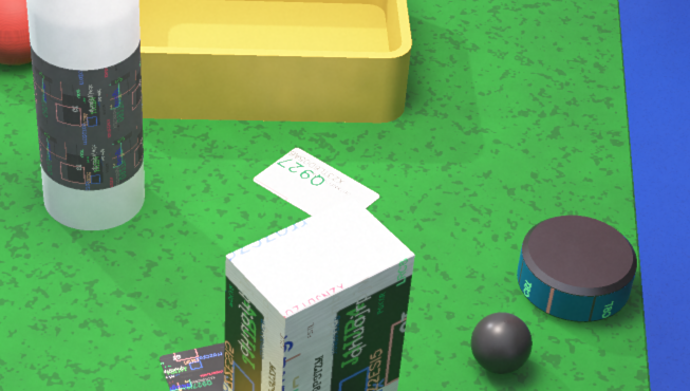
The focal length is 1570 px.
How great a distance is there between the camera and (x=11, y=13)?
1271mm

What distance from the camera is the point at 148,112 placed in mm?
1276

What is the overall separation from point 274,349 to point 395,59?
1.288 feet

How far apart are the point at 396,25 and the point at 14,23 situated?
31.2 cm

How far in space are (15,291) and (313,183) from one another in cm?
24.8

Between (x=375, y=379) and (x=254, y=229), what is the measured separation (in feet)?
0.748

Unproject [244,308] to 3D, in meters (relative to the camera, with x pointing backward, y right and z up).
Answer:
(-0.939, -0.060, -0.067)

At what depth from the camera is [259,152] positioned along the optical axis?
125.7 cm

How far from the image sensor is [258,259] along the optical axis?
3.055ft

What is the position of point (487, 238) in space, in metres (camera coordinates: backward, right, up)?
(-1.199, 0.109, -0.033)

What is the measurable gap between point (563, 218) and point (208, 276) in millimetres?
267

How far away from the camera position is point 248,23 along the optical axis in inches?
54.42

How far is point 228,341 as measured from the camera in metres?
0.977

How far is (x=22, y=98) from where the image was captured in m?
1.289

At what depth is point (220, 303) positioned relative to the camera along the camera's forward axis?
1.129m

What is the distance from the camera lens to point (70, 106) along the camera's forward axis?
1.100 m

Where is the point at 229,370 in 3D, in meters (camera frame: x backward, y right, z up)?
(-0.992, -0.073, -0.110)
